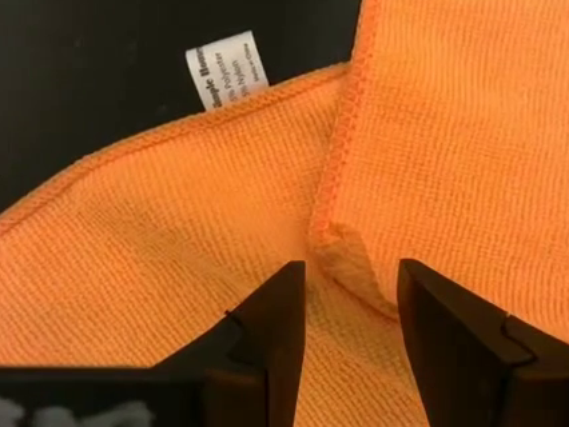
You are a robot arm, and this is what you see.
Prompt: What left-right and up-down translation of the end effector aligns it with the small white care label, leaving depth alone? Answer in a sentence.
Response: Aligning the claw with the small white care label in the gripper's frame takes 36 mm to the left and 47 mm up.

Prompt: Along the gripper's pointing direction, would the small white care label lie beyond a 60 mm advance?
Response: no

